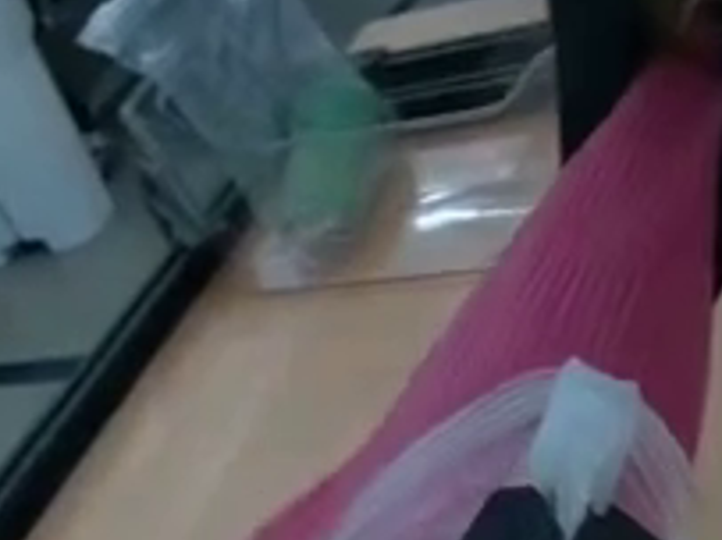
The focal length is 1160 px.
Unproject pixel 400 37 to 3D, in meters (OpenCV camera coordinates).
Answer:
(0.027, -0.152, 0.770)

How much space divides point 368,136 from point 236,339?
5.36 inches

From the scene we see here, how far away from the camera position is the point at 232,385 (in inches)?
20.42

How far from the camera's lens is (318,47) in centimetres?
62.9

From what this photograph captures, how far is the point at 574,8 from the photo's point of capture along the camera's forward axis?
189mm

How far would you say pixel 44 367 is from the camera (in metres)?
2.285

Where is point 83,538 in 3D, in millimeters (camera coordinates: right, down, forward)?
(-111, 109, 467)

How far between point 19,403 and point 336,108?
1747mm

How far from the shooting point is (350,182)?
58.8 centimetres

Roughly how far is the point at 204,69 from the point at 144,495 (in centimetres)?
19.7

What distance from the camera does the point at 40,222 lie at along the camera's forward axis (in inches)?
104.75

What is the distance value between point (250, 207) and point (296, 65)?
8.0cm

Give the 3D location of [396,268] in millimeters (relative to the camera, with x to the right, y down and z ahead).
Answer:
(18, 0, 544)

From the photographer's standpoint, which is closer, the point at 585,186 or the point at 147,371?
the point at 585,186

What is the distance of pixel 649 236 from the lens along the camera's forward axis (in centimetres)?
17.1

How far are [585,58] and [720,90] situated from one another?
0.023 meters

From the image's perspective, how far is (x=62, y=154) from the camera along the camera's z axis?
8.642ft

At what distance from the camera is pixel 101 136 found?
2.960 metres

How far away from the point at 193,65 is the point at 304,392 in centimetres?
16.0
